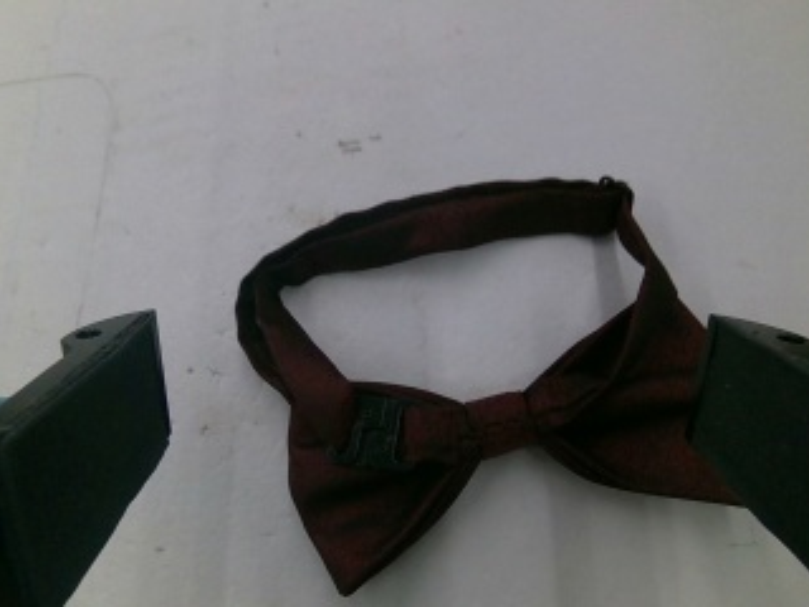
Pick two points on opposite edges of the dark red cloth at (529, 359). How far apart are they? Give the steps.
Physical size ≈ 11.6 cm
Opposite edges: (291, 416), (697, 320)
Apparent size = √((697 − 291)² + (416 − 320)²) = 417 px
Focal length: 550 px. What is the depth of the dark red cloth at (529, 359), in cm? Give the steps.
Depth = focal length × physical size / apparent size = 550 × 11.6 / 417 = 15.3 cm
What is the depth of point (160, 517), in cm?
17.0
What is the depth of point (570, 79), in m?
0.193
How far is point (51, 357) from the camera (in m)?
0.196
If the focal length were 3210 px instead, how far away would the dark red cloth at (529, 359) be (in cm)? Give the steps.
Depth = focal length × physical size / apparent size = 3210 × 11.6 / 417 = 89.3 cm
